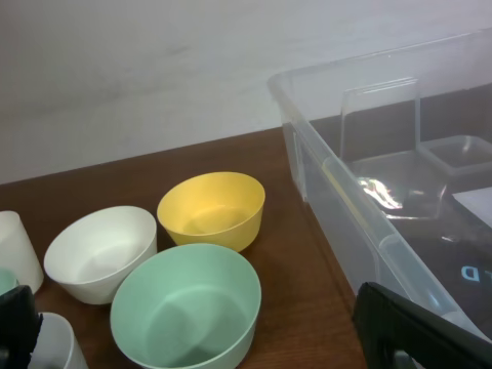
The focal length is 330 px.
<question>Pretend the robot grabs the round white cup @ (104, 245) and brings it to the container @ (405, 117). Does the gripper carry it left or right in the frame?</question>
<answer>right</answer>
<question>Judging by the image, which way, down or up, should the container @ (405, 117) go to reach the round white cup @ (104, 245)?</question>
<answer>down</answer>
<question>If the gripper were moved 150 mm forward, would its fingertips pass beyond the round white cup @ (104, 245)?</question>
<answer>no</answer>
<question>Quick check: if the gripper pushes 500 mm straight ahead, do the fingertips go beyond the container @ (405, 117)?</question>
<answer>yes</answer>
